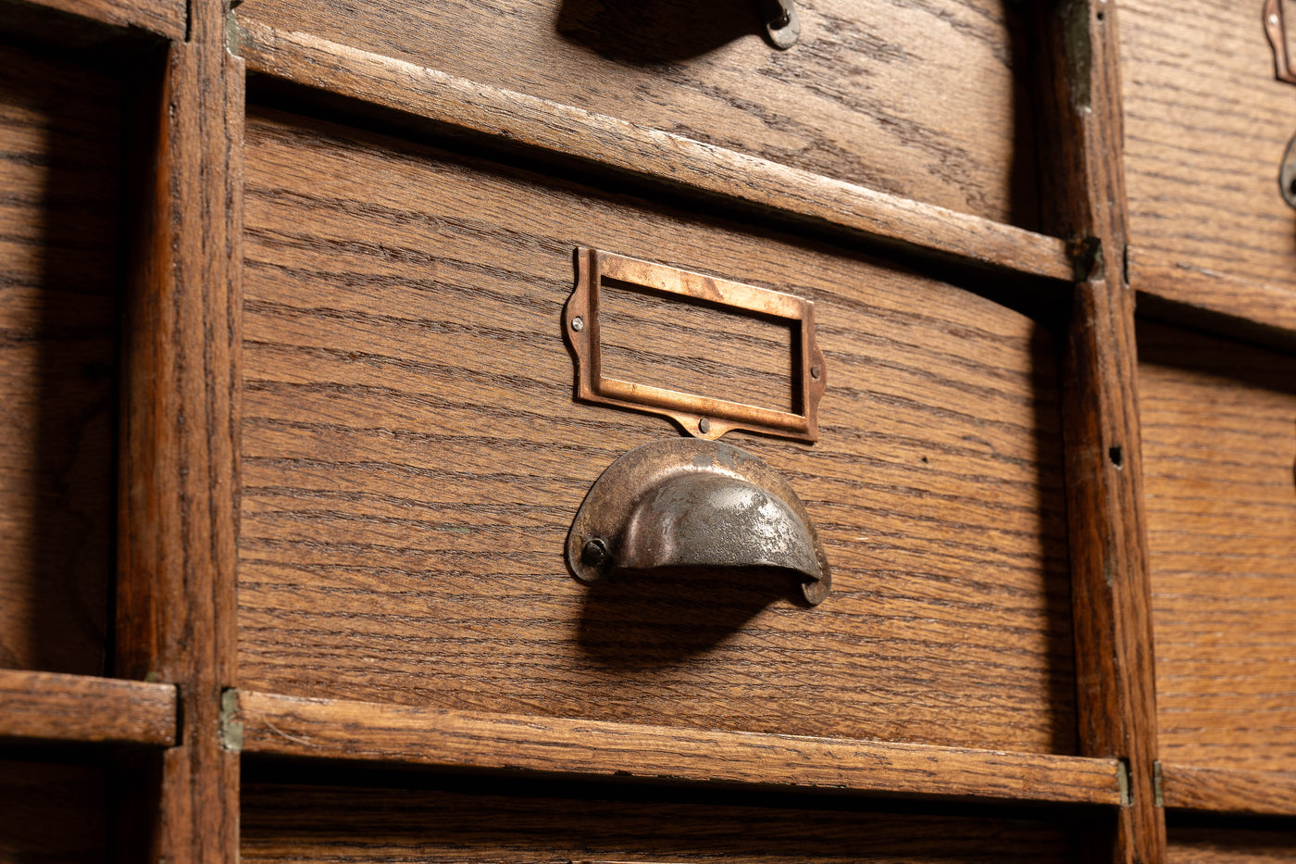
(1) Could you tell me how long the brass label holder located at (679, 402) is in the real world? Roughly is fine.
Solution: 9 cm.
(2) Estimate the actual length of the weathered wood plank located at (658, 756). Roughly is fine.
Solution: 26 cm.
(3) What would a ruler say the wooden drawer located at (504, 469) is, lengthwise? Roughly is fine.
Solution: 26 cm.
